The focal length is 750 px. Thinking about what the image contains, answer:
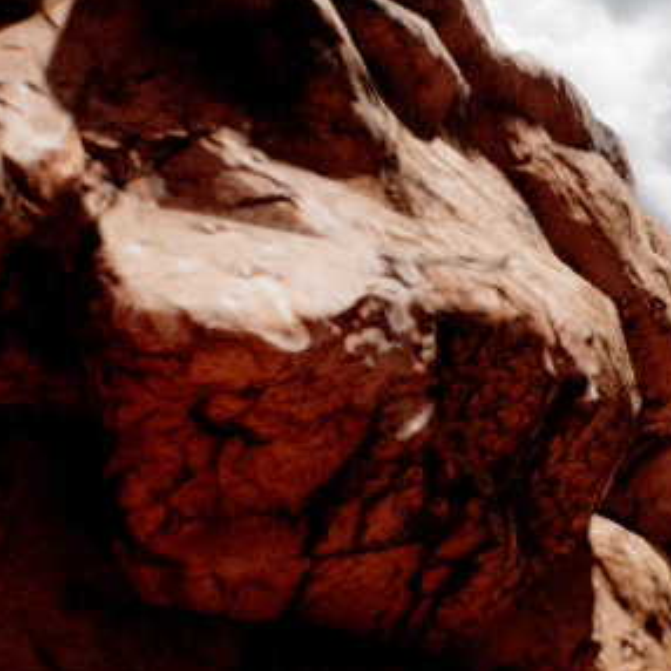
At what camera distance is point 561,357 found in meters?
19.1

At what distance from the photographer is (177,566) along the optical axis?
51.9ft

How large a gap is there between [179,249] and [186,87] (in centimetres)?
537

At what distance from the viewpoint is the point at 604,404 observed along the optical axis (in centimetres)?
1962

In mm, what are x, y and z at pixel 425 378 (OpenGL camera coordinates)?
(2142, -904, -17067)

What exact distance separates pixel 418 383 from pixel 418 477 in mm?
1998

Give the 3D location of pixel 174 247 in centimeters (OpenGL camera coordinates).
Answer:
(-311, 190, -1610)

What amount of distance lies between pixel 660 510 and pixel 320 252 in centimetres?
2821

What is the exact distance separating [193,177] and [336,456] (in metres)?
7.23

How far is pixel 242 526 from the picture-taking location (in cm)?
1619

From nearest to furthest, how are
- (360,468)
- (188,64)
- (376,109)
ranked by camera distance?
(360,468), (188,64), (376,109)

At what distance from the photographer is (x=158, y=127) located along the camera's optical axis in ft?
58.7

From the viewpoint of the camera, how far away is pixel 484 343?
18.1m

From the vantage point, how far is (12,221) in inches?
595

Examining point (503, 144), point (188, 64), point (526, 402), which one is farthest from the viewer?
point (503, 144)

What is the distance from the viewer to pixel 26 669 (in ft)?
45.1

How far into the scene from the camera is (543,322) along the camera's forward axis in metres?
18.9

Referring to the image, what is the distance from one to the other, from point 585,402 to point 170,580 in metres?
10.5

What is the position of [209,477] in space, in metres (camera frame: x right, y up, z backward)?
(-2.24, -2.62, -15.82)

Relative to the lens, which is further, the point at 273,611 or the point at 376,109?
the point at 376,109

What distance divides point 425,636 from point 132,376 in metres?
10.4

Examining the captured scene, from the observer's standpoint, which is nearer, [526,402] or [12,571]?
[12,571]

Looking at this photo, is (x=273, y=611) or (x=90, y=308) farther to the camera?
(x=273, y=611)
